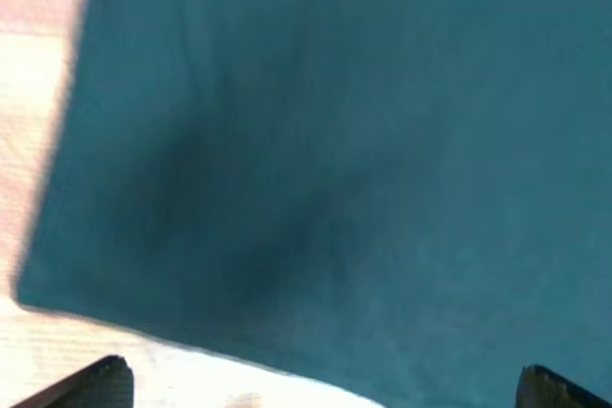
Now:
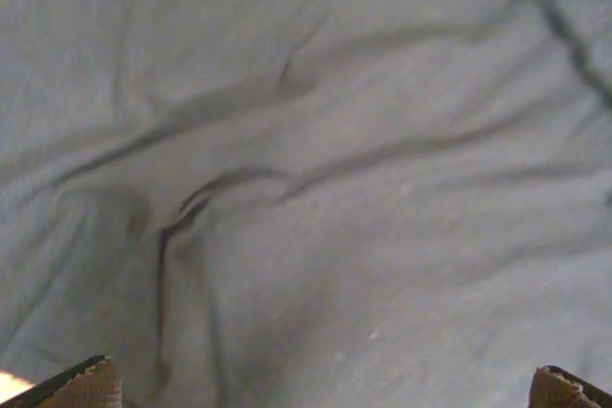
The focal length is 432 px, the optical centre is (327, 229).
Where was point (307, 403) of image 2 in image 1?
[315, 295]
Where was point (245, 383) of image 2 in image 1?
[268, 265]
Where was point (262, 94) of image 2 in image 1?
[338, 13]
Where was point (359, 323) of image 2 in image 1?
[375, 240]
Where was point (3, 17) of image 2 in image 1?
out of view
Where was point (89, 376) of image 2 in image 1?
on the gripper
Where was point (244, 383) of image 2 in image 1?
[267, 264]
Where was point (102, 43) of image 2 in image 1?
out of view
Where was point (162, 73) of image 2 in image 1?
out of view
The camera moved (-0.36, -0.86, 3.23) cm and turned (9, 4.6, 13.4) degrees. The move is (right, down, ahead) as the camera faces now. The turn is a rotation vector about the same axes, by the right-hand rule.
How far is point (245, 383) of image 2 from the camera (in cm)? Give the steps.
In image 1: (268, 265)
Lens distortion: small
With the camera's turn undone = (268, 265) rotated by (-9, -4.6, -13.4) degrees = (249, 353)
Disparity in y = 353 − 383 = -30 px
Pixels from centre = 353 − 229 = 124 px
Depth = (focal length × move down − pixels from centre × move ahead) ÷ disparity = (432 × (-0.86) − 124 × 3.23) ÷ (-30) = (-371.52 − 400.52) ÷ (-30) = -772.04 ÷ (-30) = 25.7 cm
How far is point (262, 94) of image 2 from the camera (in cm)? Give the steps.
In image 1: (338, 13)
Lens distortion: small
With the camera's turn undone = (338, 13) rotated by (-9, -4.6, -13.4) degrees = (264, 98)
Disparity in y = 98 − 94 = 4 px, too small to triangulate
Estimated depth ≈ 23.1 cm
